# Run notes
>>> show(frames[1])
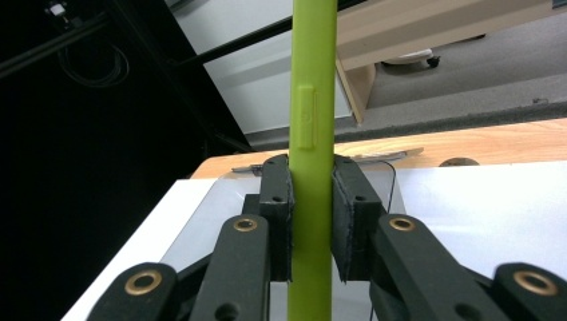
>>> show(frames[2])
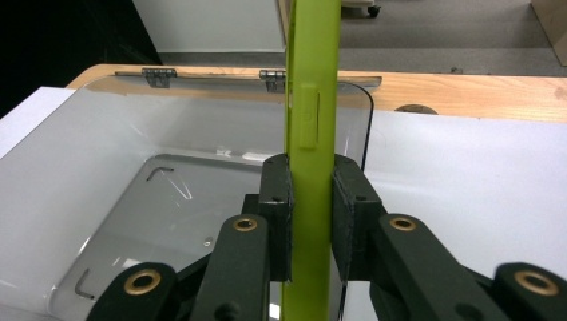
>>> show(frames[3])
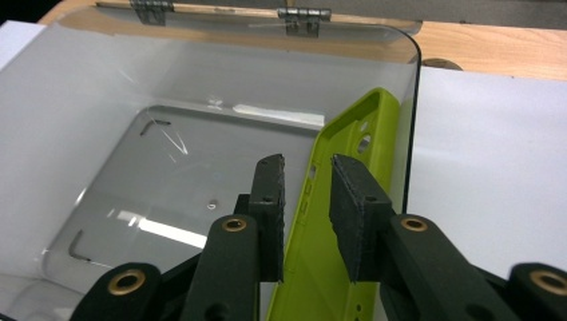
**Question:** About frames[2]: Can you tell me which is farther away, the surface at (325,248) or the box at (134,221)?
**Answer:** the box at (134,221)

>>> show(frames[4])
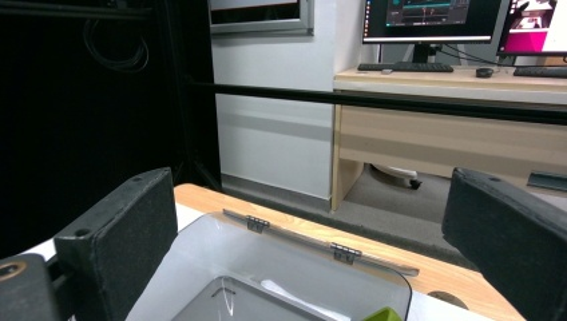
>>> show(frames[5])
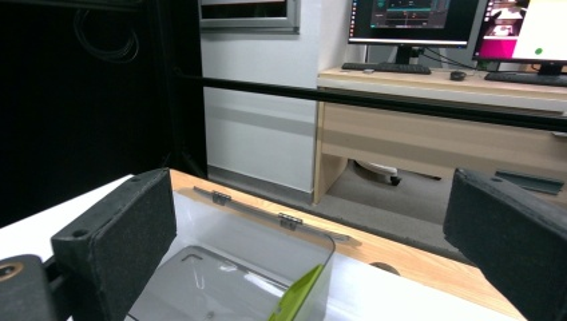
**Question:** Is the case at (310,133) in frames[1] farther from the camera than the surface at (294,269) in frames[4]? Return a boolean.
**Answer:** false

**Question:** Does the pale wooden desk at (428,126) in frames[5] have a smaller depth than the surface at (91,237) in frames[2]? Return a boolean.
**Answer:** false

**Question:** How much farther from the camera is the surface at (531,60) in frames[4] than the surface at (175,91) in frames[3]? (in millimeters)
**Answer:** 1018 mm

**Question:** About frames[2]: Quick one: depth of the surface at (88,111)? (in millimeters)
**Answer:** 240 mm

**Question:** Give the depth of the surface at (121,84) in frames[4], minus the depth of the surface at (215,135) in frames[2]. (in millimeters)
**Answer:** 982 mm

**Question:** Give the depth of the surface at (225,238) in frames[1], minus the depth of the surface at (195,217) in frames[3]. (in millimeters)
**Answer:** -147 mm

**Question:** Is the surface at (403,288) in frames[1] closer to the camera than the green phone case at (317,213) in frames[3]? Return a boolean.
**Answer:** true

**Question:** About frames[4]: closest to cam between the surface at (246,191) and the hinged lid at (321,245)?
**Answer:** the hinged lid at (321,245)

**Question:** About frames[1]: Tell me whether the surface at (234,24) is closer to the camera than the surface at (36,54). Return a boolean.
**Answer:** false

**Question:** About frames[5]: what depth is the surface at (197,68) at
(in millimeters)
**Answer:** 1416 mm

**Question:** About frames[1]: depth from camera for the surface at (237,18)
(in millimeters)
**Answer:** 1387 mm

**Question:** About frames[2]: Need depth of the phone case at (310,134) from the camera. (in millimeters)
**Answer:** 77 mm

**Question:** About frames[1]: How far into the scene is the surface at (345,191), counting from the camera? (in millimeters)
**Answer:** 84 mm

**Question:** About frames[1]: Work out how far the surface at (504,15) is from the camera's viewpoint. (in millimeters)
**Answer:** 1068 mm

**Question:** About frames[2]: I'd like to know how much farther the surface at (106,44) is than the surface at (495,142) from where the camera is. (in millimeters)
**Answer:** 1029 mm

